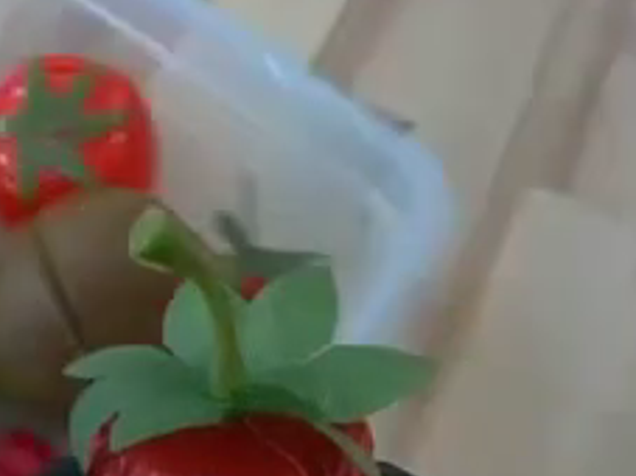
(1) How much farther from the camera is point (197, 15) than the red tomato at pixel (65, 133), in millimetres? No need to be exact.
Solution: Approximately 116 millimeters
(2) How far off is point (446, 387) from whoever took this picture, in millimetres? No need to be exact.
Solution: Approximately 312 millimeters
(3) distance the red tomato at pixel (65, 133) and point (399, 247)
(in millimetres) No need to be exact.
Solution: Approximately 132 millimeters
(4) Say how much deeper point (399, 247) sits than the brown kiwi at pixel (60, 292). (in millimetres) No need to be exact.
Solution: Approximately 119 millimeters
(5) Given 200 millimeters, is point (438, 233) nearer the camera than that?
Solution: No
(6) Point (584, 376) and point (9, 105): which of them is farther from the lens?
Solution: Point (584, 376)
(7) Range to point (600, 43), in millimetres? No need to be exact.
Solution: Approximately 419 millimeters
